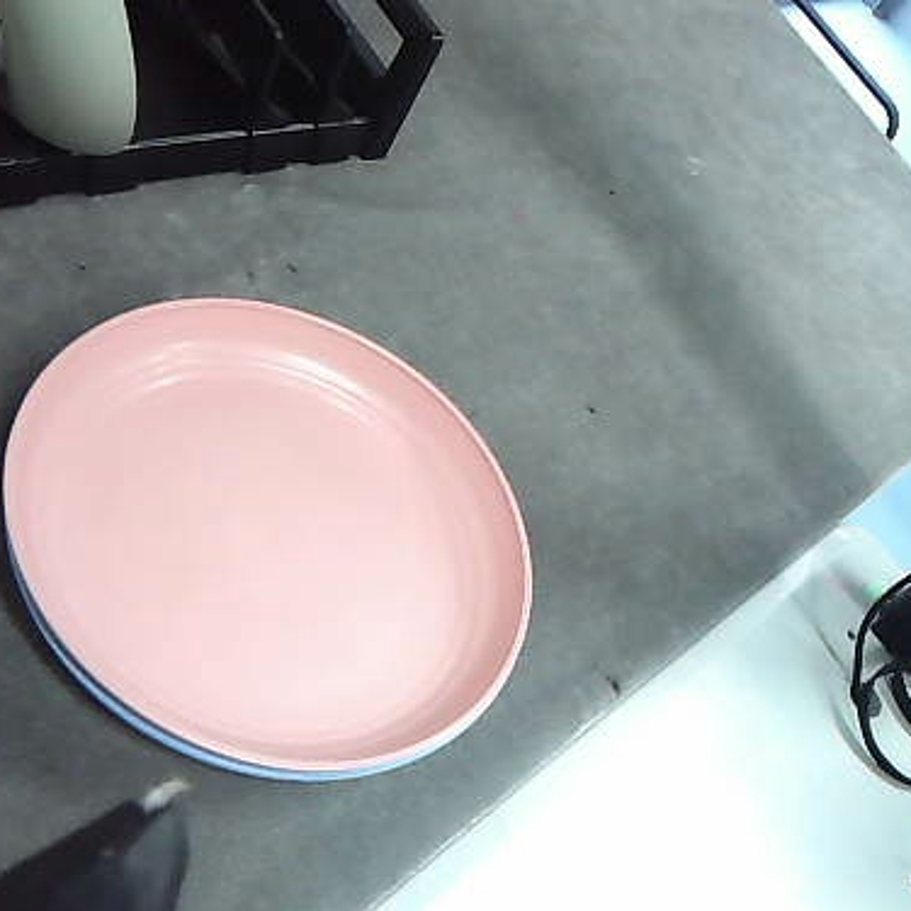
How far away is the pink plate at column 261, row 528 from the hand's fingertips?
Approx. 34.3 centimeters

